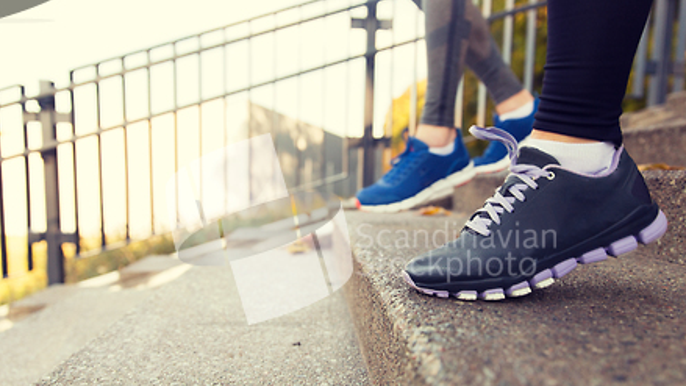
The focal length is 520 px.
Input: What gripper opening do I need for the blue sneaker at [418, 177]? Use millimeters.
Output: 106 mm.
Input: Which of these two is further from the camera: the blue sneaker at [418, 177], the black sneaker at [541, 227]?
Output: The blue sneaker.
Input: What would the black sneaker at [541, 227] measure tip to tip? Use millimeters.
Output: 246 mm.
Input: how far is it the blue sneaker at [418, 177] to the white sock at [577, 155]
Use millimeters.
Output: 430 mm.
